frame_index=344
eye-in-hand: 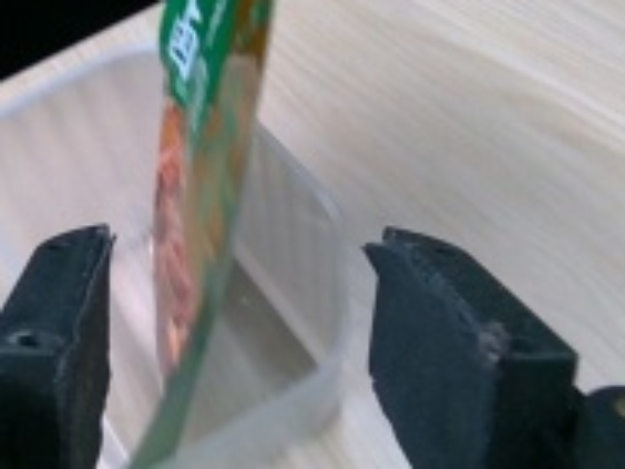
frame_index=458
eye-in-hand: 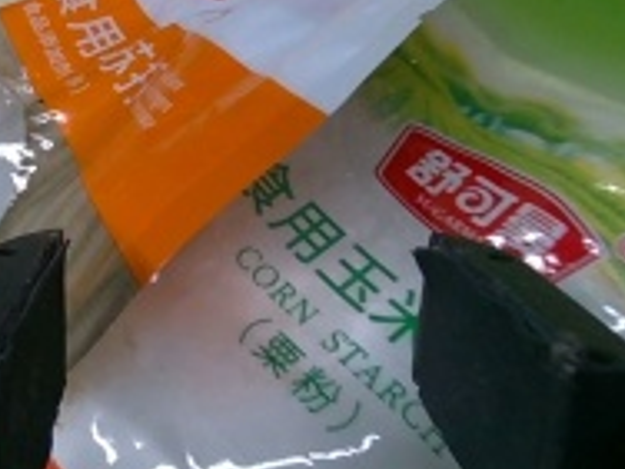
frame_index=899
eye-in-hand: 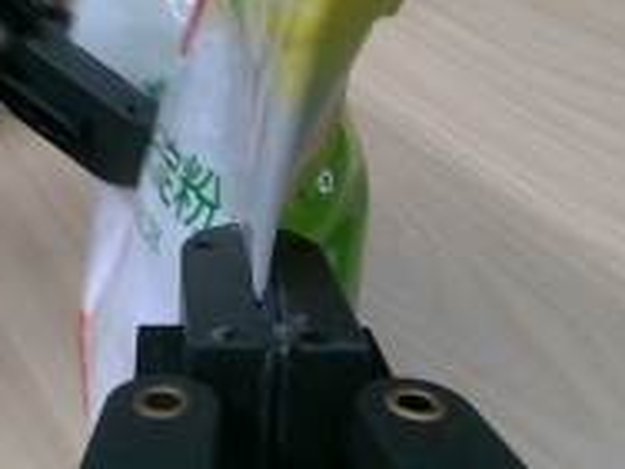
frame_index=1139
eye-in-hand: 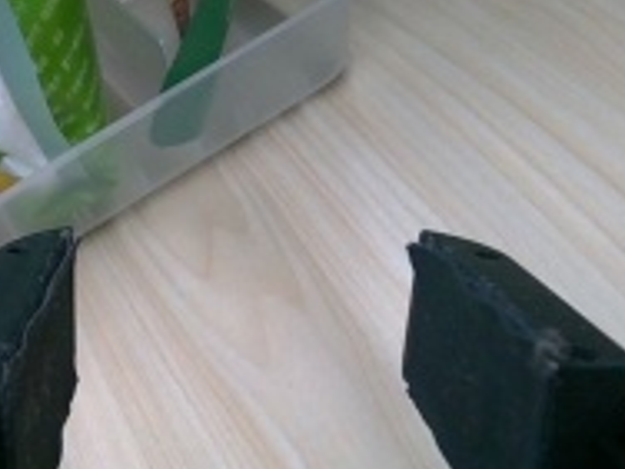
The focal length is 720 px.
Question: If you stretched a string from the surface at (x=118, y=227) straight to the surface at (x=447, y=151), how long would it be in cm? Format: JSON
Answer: {"answer_cm": 12.9}

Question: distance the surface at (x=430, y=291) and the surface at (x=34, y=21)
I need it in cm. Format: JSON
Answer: {"answer_cm": 17.2}

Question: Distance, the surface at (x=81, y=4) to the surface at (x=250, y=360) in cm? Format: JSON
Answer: {"answer_cm": 13.9}

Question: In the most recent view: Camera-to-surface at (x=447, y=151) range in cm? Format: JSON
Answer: {"answer_cm": 28.3}

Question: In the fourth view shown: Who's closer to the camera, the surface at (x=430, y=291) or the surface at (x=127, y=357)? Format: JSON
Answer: {"answer": "surface at (x=430, y=291)"}

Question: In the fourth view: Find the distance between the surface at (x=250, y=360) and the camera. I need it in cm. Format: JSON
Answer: {"answer_cm": 24.1}

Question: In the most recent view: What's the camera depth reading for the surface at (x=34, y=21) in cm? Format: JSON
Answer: {"answer_cm": 21.8}

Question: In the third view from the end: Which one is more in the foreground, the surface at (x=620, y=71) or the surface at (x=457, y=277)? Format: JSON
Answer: {"answer": "surface at (x=457, y=277)"}

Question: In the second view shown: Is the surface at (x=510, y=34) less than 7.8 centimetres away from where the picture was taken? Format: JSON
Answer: {"answer": false}

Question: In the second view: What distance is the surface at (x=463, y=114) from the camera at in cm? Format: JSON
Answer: {"answer_cm": 14.8}

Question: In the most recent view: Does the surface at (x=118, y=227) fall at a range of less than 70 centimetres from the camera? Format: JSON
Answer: {"answer": true}

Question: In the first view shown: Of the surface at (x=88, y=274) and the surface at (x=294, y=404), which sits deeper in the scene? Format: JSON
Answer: {"answer": "surface at (x=294, y=404)"}

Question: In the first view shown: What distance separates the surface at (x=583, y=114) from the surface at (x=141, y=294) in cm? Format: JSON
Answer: {"answer_cm": 21.5}

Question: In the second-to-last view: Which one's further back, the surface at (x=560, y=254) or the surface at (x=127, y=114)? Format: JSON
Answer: {"answer": "surface at (x=560, y=254)"}

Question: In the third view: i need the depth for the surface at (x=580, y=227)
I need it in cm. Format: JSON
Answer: {"answer_cm": 28.5}

